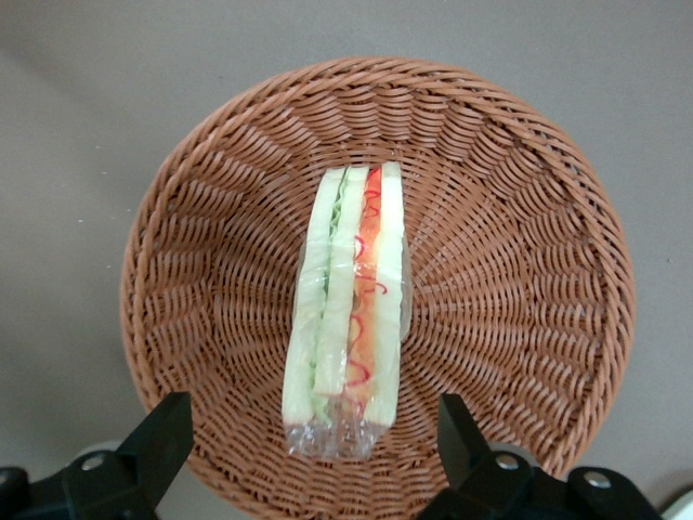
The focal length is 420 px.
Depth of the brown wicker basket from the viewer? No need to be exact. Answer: It's 0.27 m away.
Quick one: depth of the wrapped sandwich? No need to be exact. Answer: It's about 0.19 m away.
